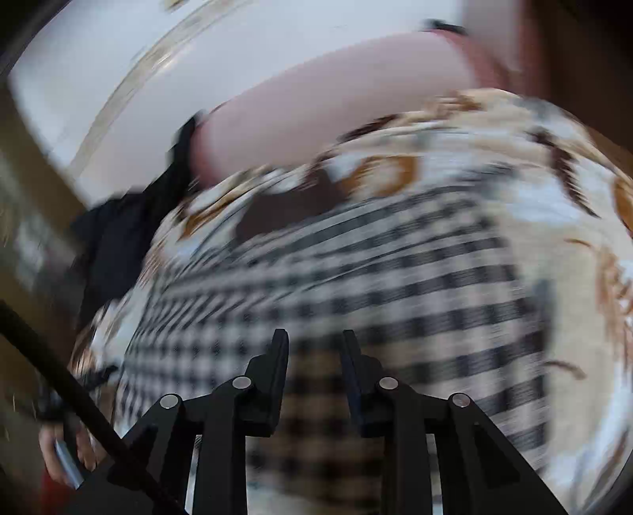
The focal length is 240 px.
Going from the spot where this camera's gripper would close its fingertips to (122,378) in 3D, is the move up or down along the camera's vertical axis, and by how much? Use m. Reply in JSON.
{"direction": "down", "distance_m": 0.126}

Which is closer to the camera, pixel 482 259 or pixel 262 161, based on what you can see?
pixel 482 259

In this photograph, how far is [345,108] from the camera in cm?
40.4

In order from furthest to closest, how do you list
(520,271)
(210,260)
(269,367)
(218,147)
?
(218,147), (210,260), (520,271), (269,367)

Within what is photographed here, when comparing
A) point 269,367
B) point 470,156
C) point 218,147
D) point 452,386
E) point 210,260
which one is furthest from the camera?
point 218,147

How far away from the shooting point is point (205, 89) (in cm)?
56.9

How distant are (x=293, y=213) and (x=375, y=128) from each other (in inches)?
10.03

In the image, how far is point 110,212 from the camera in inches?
19.25

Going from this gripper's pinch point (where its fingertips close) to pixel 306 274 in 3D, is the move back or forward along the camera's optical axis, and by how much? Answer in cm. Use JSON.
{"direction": "forward", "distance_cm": 10.5}

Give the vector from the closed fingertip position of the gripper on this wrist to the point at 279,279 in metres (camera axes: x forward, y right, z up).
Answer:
(0.119, -0.036, 0.029)

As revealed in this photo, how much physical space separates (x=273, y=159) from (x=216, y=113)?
23.0 cm

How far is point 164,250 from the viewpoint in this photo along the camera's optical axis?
18.71 inches

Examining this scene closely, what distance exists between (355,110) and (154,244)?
0.563 m

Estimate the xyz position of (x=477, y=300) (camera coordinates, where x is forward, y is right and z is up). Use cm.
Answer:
(13.9, 11.3, -1.9)

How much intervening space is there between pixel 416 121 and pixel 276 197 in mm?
295

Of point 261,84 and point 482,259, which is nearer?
point 482,259

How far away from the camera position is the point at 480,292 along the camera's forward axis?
0.462ft

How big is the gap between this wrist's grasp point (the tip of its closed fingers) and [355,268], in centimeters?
9.7

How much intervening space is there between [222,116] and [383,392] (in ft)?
2.089

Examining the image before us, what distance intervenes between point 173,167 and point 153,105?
0.378m

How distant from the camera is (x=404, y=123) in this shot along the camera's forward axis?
36.7 centimetres

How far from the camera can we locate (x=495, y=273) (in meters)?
0.143

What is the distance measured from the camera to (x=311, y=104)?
0.414 m

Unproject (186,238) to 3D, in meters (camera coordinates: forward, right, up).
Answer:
(0.481, -0.278, 0.074)

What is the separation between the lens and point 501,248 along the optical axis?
15.6cm

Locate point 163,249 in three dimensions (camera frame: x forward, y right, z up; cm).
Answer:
(48.3, -34.4, 5.2)

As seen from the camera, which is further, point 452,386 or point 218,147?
point 218,147
